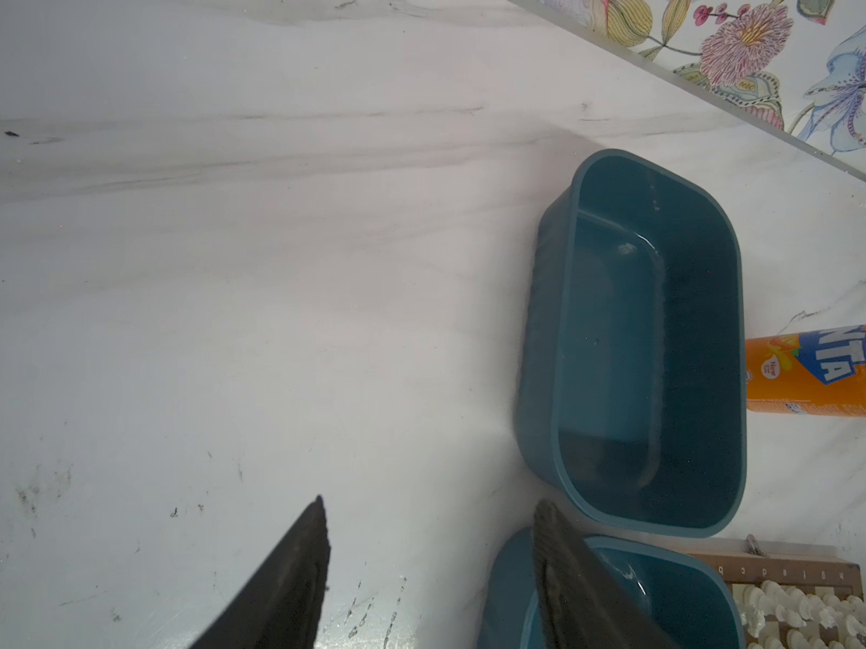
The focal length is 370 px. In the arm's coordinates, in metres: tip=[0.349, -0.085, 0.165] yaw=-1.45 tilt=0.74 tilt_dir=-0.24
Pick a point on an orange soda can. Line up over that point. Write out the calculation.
Orange soda can: at (865, 370)
Spot straight below the gripper: (354, 450)
Gap right in the image ≈ 0.347 m
Gap up in the image ≈ 0.048 m
Image right, in the arm's axes = (cos(yaw), sin(yaw)) = (cos(-1.45), sin(-1.45)) = (0.121, -0.993)
Image up, in the arm's axes = (-sin(yaw), cos(yaw)) = (0.993, 0.121)
Move = gap right × image right + gap up × image up = 0.347 × (0.121, -0.993) + 0.048 × (0.993, 0.121) = (0.090, -0.339) m
Target = tip + move = (0.349, -0.085) + (0.090, -0.339) = (0.439, -0.424) m
Length of the move = √(0.090² + (-0.339)²) = 0.351 m
Lined up to begin with (within 0.02 m)? 0.351 ≥ 0.02, so no
